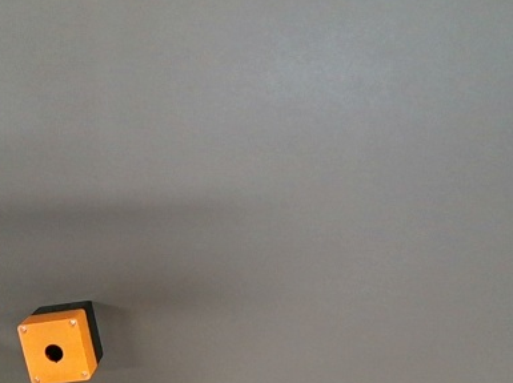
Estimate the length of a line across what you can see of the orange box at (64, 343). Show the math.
True size ≈ 8.8 cm
Opposite edges: (23, 349), (98, 339)
Apparent size = √((98 - 23)² + (349 - 339)²) = 76 px
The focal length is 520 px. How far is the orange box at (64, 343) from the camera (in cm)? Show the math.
Depth = focal length × true size / apparent size = 520 × 8.8 / 76 = 60.2 cm
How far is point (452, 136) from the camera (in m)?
0.579
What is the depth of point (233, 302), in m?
0.638
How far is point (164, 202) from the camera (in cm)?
61.3
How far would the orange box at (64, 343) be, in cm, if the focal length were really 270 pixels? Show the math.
Depth = focal length × true size / apparent size = 270 × 8.8 / 76 = 31.3 cm
